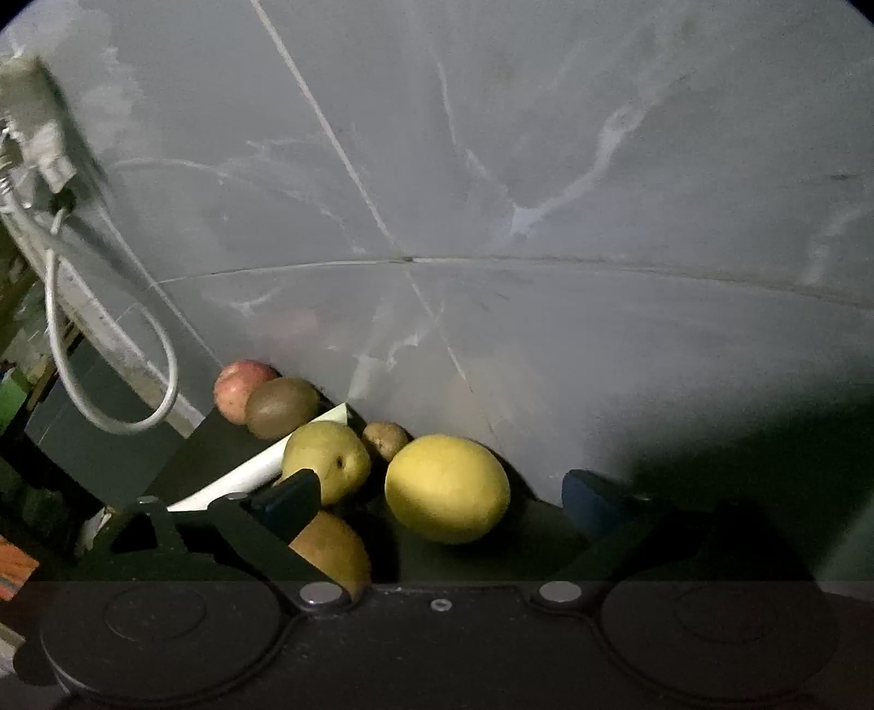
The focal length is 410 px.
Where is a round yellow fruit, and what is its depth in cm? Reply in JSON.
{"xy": [447, 489], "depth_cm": 18.0}
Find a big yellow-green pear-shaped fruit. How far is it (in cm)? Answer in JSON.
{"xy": [332, 449], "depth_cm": 22.7}
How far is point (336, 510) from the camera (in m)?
0.255
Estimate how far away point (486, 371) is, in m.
0.150
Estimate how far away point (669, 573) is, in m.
0.057
